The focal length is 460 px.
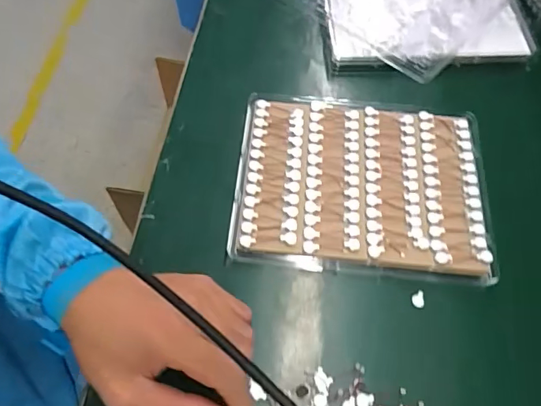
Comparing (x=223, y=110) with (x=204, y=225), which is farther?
(x=223, y=110)

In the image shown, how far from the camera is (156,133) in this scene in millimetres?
1410

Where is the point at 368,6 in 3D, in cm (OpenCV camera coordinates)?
(10.2, -20.6, 48.4)

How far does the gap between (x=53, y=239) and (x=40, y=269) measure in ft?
0.068

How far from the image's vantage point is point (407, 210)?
38.3cm

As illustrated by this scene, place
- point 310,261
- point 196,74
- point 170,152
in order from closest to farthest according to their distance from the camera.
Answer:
1. point 310,261
2. point 170,152
3. point 196,74

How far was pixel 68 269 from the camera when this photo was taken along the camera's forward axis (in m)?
0.283

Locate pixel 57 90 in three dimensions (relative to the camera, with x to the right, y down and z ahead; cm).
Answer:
(-65.8, -34.5, 140.5)

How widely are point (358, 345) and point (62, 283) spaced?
21.3 cm

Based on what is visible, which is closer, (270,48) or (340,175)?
(340,175)

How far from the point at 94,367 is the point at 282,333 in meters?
0.143

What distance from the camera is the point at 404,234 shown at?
1.219ft

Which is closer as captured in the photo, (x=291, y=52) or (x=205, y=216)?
(x=205, y=216)

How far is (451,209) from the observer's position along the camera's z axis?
1.264 ft

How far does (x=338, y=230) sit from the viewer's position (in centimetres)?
37.1

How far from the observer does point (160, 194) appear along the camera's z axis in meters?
0.402

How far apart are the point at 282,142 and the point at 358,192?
8.2 cm

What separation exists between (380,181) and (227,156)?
13.8 centimetres

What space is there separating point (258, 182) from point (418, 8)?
0.858ft

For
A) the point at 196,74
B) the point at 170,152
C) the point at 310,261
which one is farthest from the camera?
the point at 196,74

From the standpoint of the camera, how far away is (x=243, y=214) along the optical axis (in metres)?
0.374

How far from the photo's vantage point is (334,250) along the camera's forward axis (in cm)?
36.2

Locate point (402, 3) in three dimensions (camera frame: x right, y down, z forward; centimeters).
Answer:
(13.9, -20.9, 48.8)
